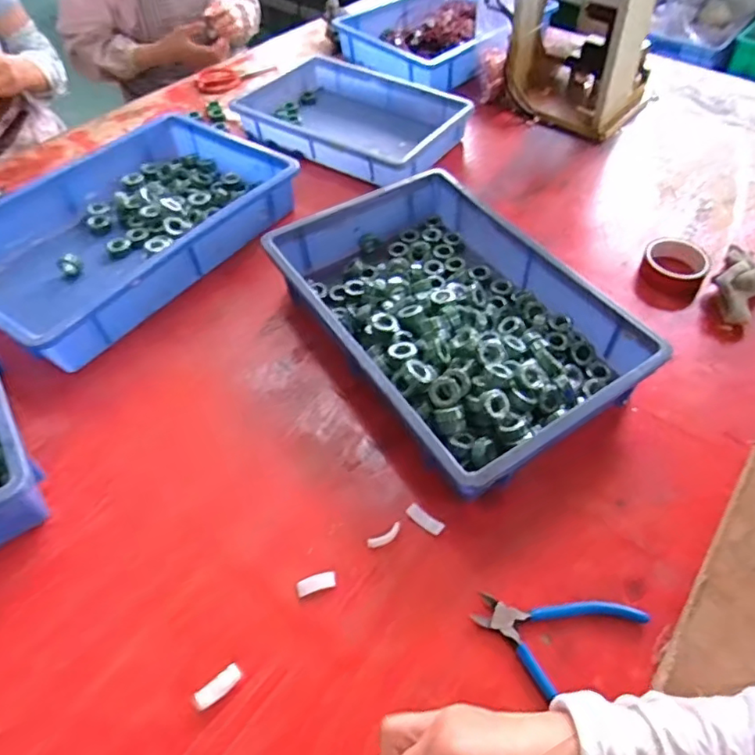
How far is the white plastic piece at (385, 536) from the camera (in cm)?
54.2
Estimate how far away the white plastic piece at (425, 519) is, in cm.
55.1
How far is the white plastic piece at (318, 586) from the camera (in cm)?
51.2
